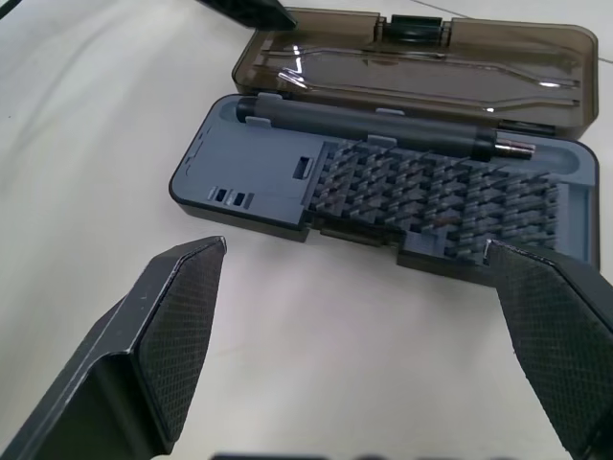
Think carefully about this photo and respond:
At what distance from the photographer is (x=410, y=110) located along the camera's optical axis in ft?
0.724

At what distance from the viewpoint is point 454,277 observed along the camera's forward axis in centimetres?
17.5

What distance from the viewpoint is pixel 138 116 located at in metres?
0.257

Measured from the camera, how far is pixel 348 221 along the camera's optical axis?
18.0cm

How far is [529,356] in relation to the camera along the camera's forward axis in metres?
0.082

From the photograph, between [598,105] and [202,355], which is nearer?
[202,355]

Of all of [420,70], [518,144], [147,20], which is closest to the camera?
[518,144]

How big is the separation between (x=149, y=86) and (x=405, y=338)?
0.241m

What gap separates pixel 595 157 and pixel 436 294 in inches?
3.96

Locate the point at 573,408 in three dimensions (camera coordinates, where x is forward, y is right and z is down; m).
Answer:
(0.067, 0.049, 0.032)

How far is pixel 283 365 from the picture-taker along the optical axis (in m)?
0.167

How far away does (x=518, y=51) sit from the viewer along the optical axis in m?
0.224

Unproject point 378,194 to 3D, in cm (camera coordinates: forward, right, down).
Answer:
(18.1, 3.7, -1.7)

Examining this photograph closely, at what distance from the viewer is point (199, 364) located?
81 mm

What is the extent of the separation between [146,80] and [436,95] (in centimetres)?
20.3

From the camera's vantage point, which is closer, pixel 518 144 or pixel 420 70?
pixel 518 144

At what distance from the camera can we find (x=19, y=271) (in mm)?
205

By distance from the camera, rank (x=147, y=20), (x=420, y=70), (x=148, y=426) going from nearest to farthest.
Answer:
(x=148, y=426) < (x=420, y=70) < (x=147, y=20)

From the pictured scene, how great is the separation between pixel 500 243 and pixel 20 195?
0.874 feet

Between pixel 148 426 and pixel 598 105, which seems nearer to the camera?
pixel 148 426

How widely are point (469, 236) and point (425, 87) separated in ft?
0.348

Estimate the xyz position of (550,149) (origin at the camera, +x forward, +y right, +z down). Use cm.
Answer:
(18.4, 12.3, -4.0)

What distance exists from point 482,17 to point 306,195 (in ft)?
0.636
